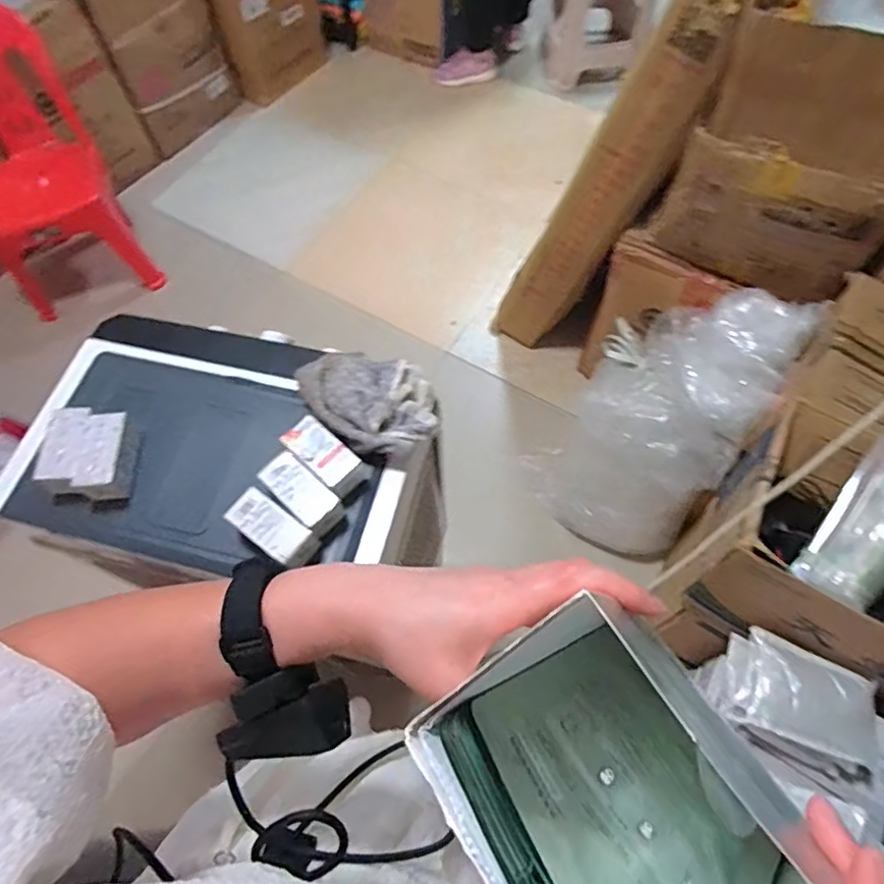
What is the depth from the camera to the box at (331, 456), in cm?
60.6
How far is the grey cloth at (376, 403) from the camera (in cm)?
62.6
